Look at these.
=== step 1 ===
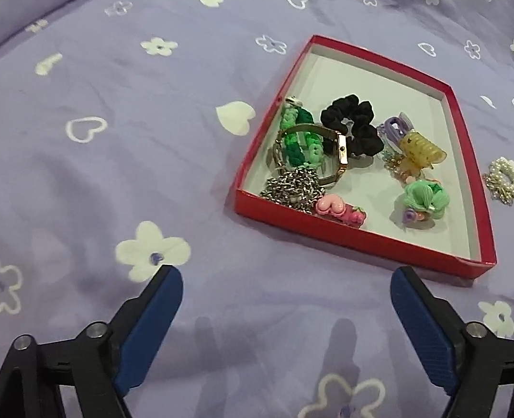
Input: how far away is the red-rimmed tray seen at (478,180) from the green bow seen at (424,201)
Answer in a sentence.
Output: The real-world distance between the green bow seen at (424,201) and the red-rimmed tray seen at (478,180) is approximately 8.9 cm.
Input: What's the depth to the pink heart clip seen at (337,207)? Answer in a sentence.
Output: From where the picture was taken, the pink heart clip seen at (337,207) is about 20.9 cm away.
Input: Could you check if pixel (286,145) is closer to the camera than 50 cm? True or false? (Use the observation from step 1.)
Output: True.
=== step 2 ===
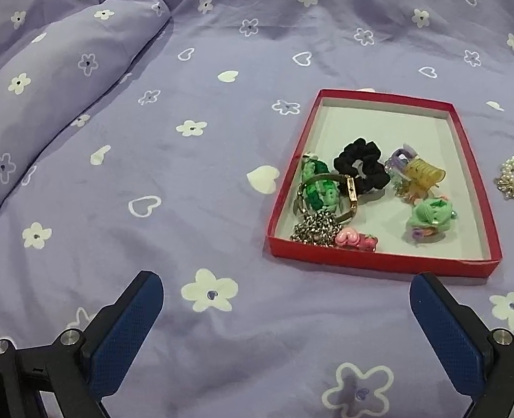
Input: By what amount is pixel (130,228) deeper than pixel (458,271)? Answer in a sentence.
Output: Along the viewing axis, pixel (130,228) lies beyond pixel (458,271) by 8.2 cm.
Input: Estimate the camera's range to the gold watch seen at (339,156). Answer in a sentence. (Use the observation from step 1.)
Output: The camera sees the gold watch seen at (339,156) at a depth of 22.6 cm.
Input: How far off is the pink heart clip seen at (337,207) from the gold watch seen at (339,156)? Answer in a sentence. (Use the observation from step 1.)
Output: The distance separating the gold watch seen at (339,156) and the pink heart clip seen at (337,207) is roughly 4.5 cm.
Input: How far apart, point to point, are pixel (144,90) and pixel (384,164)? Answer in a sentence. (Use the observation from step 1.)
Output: A straight line from pixel (144,90) to pixel (384,164) would be 24.3 cm long.
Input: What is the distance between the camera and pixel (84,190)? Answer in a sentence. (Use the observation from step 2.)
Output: Seen from the camera, pixel (84,190) lies at a depth of 33.3 cm.
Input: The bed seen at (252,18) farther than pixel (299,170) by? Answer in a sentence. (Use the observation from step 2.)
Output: With pixel (299,170) set to zero depth, the bed seen at (252,18) sits at 19.2 cm.
